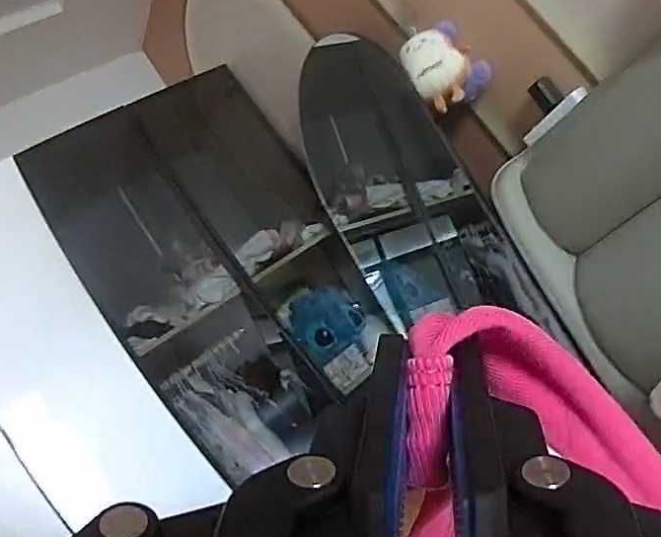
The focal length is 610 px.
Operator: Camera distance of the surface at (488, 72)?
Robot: 124 centimeters
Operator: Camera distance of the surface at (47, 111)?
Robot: 230 centimeters
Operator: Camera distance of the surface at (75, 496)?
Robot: 135 centimeters
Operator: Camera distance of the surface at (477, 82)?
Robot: 125 centimeters
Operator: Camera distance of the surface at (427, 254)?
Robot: 187 centimeters
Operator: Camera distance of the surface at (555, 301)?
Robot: 113 centimeters
